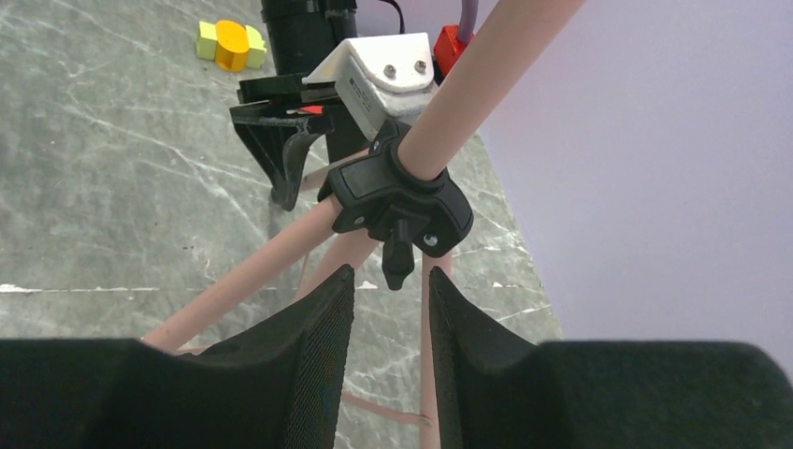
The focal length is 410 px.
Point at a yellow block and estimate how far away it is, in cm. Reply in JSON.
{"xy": [232, 36], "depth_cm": 52.5}
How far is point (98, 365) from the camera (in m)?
0.033
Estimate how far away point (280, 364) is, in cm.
6.4
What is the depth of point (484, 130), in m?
0.755
